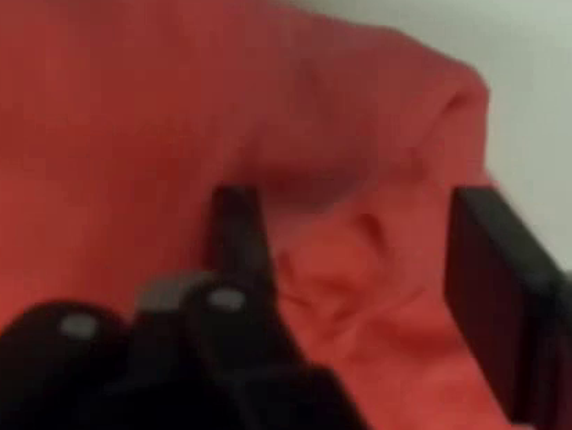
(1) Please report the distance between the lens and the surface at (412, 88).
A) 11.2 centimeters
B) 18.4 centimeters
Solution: B
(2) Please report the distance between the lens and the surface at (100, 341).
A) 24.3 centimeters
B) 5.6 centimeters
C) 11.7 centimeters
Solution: C
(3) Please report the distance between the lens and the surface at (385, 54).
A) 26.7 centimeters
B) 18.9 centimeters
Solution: B
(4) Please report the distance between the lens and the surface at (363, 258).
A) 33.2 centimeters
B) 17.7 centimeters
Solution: B
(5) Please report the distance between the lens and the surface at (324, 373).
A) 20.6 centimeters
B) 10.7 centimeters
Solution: B
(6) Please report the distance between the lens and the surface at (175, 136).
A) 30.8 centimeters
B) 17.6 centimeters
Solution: B
